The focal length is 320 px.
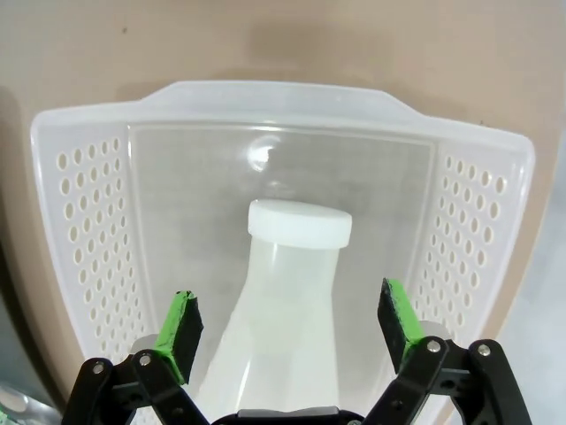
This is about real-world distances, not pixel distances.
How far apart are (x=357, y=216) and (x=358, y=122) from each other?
9.4 centimetres

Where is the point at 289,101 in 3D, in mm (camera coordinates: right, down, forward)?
(2, -39, 100)

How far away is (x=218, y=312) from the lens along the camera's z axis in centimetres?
21.8

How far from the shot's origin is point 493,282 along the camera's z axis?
0.12 m

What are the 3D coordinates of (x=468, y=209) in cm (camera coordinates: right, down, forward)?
(9.4, -0.6, 14.6)

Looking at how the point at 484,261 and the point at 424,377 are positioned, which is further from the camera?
the point at 484,261

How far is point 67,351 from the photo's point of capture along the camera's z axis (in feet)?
0.81

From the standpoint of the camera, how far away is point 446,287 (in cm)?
16.3

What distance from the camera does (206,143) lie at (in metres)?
0.18

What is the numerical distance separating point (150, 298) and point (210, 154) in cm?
11.5

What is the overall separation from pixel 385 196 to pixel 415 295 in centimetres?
7.4

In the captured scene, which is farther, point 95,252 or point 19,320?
point 19,320

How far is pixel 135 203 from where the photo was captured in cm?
19.0

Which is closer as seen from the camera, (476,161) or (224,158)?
(476,161)

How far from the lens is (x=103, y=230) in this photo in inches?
6.35

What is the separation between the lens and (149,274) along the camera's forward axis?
209 mm

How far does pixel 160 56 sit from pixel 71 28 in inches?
2.98
